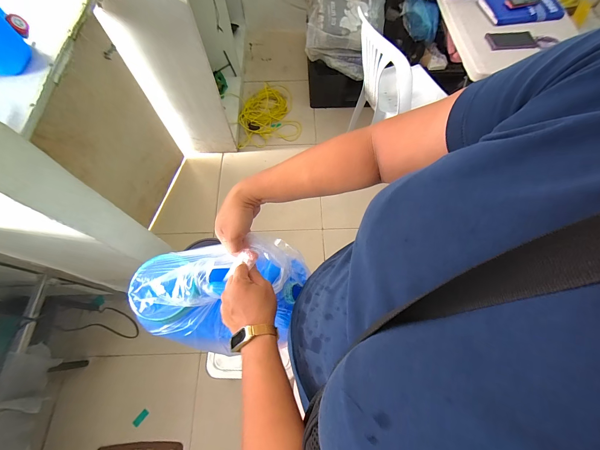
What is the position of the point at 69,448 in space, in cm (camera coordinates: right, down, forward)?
(-93.8, 90.9, 107.8)

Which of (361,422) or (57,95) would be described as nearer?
(361,422)

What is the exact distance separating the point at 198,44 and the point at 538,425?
54.78 inches

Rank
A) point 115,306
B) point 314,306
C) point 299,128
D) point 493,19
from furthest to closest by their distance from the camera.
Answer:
point 299,128 → point 115,306 → point 493,19 → point 314,306

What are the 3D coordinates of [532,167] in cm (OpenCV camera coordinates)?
(13.6, -3.4, 15.5)

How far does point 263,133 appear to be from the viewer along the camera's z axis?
175.0 centimetres

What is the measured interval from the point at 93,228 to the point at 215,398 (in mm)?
793

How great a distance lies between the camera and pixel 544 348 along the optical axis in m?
0.117

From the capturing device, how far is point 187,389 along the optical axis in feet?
3.762

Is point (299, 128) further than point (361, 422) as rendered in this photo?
Yes

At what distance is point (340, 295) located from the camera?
0.297 meters

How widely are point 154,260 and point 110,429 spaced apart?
111.1 cm

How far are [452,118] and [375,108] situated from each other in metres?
1.183

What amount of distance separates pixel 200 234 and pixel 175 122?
0.616 meters

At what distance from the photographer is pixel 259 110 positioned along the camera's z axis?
1806 millimetres

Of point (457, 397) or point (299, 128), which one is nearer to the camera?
point (457, 397)

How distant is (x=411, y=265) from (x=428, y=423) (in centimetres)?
9.6

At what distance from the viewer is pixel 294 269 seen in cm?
50.3

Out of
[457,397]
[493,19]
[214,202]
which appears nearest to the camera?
[457,397]

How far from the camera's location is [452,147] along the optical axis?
0.245 meters

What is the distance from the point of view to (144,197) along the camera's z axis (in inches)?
54.39

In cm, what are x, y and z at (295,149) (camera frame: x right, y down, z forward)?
(-3.0, -48.4, 170.8)

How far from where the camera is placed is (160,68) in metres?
1.155
